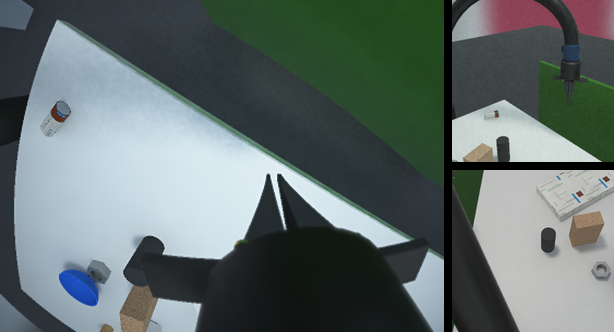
- Find out if the point at (97, 115) is farther than 20 inches from the camera
1) Yes
2) No
- 2
- What's the distance from my viewpoint to the box @ (137, 311)?
1) 20.6 inches
2) 11.2 inches
- 2
- Taking depth into account, what's the distance between the nut @ (99, 268) and the point at (97, 115)?
1) 3.2 inches
2) 10.2 inches
3) 5.7 inches
- 2
- What is the distance between the camera and the cylinder @ (134, 266)?
1) 17.0 inches
2) 10.7 inches
- 2
- What distance is the nut @ (99, 268) from the camera at?
1) 26.3 inches
2) 48.8 inches
3) 7.7 inches
4) 14.2 inches
- 4
- Between the battery @ (55, 118) and the bowl @ (79, 288), which is further from where the shot was taken?
1) the bowl
2) the battery
- 1
